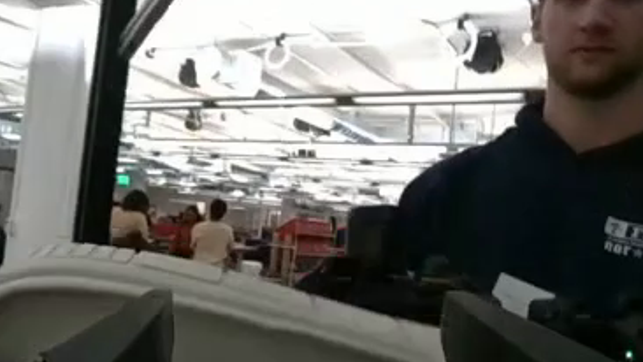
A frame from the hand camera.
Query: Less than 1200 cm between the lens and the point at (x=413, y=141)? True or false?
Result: true
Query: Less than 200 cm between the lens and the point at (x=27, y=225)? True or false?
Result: false
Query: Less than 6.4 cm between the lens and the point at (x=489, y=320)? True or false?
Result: false
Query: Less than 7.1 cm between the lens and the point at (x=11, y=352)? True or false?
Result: false
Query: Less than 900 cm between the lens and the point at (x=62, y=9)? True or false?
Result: true
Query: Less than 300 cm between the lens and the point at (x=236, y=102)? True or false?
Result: false
